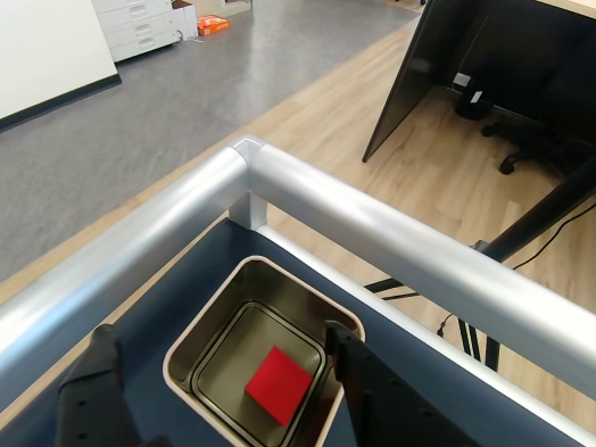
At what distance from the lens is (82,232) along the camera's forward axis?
905mm

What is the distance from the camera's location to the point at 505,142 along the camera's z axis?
4.889ft

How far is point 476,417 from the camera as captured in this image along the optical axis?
21.3 cm

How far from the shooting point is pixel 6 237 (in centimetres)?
85.0

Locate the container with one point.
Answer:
(210, 324)

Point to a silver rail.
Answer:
(391, 239)

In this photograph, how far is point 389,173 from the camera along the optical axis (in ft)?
4.252

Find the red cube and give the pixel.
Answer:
[279,382]

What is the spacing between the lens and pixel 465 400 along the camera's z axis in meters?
0.217

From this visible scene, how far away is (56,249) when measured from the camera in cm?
86.1
